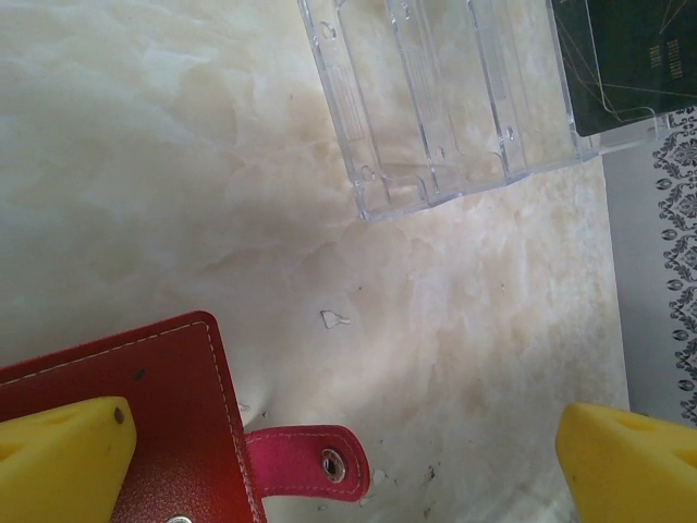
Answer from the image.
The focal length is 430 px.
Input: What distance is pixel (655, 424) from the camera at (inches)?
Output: 3.1 inches
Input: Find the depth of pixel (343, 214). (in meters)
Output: 0.179 meters
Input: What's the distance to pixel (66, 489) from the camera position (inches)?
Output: 2.9 inches
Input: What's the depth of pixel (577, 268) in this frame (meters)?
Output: 0.385 meters
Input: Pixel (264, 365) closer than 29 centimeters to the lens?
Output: Yep
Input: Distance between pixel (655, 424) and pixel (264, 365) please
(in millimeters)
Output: 108 millimeters
